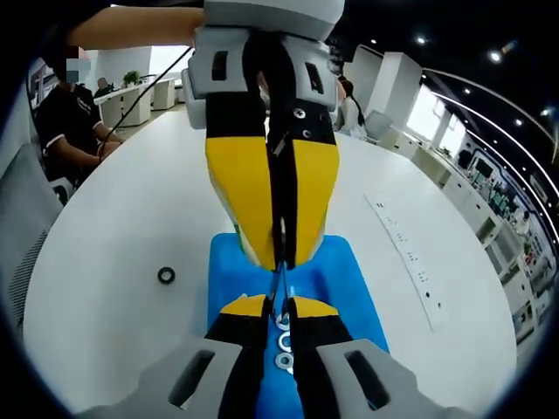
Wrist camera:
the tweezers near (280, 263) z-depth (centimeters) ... 7.1
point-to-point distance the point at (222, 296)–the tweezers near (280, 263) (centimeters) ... 10.7
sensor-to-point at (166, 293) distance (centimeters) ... 13.5
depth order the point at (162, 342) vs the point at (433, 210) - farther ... point at (433, 210)
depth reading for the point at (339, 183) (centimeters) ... 35.5
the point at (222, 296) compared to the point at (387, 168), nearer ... point at (222, 296)
